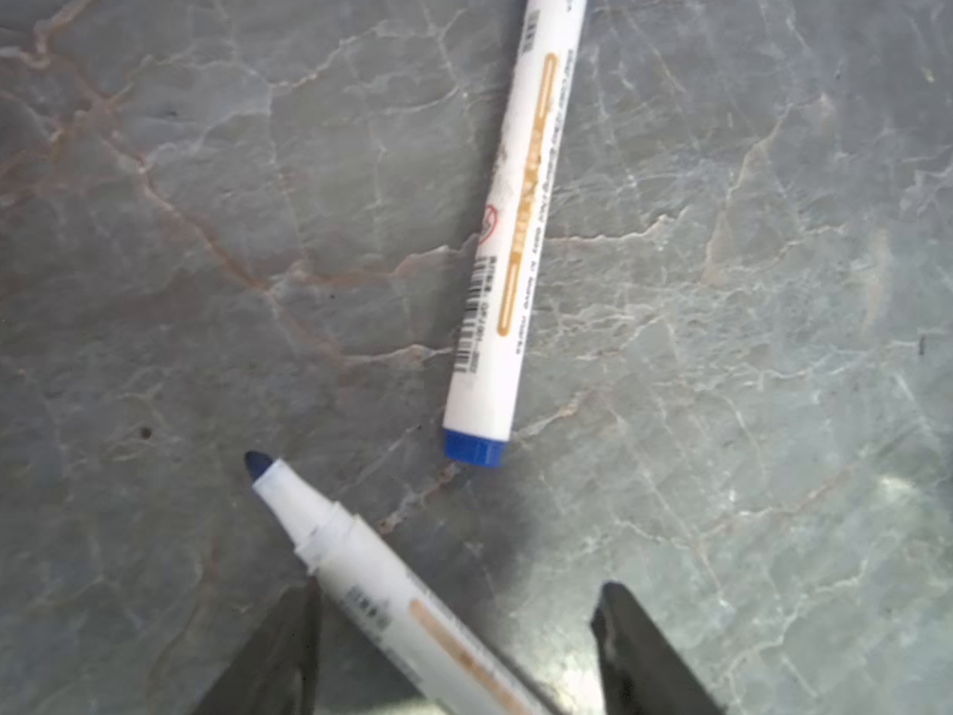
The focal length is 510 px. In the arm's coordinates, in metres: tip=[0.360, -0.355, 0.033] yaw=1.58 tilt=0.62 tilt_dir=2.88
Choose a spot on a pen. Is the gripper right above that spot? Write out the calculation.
Pen: at (387, 602)
Going straight down, the gripper lands at: (432, 605)
Error right in the image ≈ -0.010 m
Error up in the image ≈ 0.001 m
Image right, in the arm's axes = (cos(yaw), sin(yaw)) = (cos(1.58), sin(1.58)) = (-0.009, 1.000)
Image up, in the arm's axes = (-sin(yaw), cos(yaw)) = (-1.000, -0.009)
Move = error right * image right + error up * image up = -0.010 * (-0.009, 1.000) + 0.001 * (-1.000, -0.009) = (-0.001, -0.010) m
New position = tip + move = (0.360, -0.355) + (-0.001, -0.010) = (0.359, -0.365) m
Length of the move = sqrt((-0.001)^2 + (-0.010)^2) = 0.010 m
Lined up (within 0.02 m)? 0.010 < 0.02, so yes
